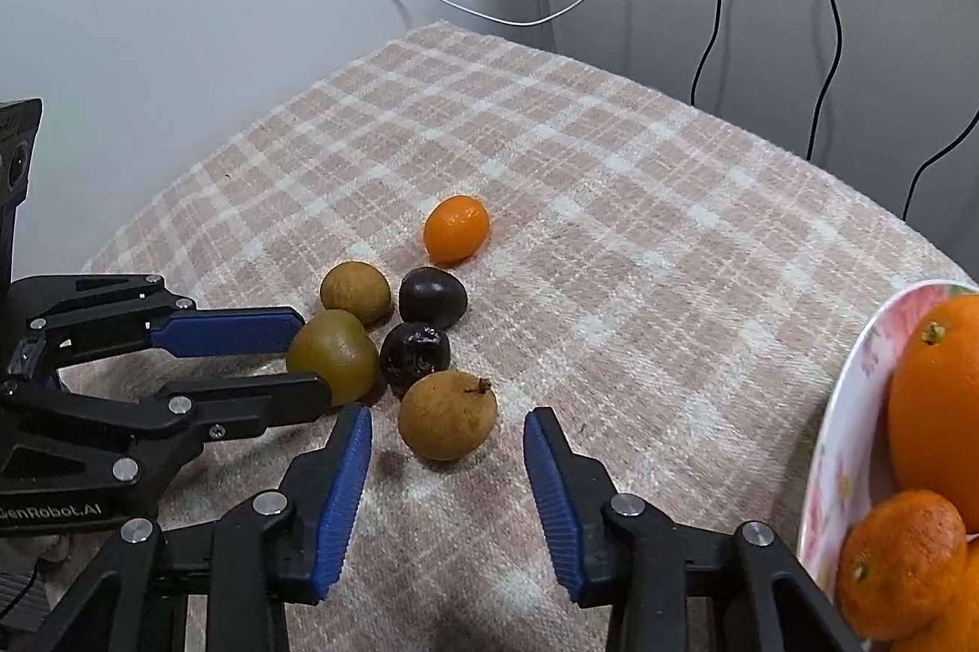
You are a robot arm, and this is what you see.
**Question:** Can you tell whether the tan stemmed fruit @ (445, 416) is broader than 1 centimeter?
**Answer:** yep

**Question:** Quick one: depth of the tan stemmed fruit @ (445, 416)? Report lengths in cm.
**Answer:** 12.6 centimeters

